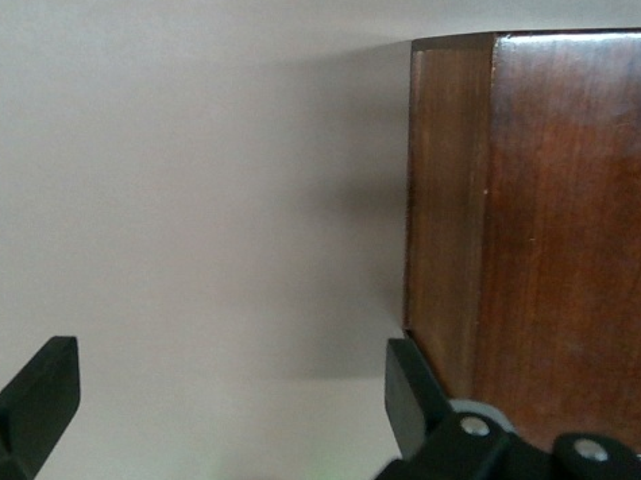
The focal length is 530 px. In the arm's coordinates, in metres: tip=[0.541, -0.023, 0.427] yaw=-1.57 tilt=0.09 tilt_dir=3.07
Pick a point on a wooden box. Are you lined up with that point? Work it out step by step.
Wooden box: at (549, 291)
Spot straight below the gripper: (258, 156)
Error right in the image ≈ 0.225 m
Error up in the image ≈ -0.076 m
Image right, in the arm's axes = (cos(yaw), sin(yaw)) = (cos(-1.57), sin(-1.57)) = (0.001, -1.000)
Image up, in the arm's axes = (-sin(yaw), cos(yaw)) = (1.000, 0.001)
Move = error right * image right + error up * image up = 0.225 * (0.001, -1.000) + (-0.076) * (1.000, 0.001) = (-0.076, -0.225) m
New position = tip + move = (0.541, -0.023) + (-0.076, -0.225) = (0.465, -0.248) m
Length of the move = sqrt((-0.076)^2 + (-0.225)^2) = 0.237 m
Lined up (within 0.02 m)? 0.237 >= 0.02, so no
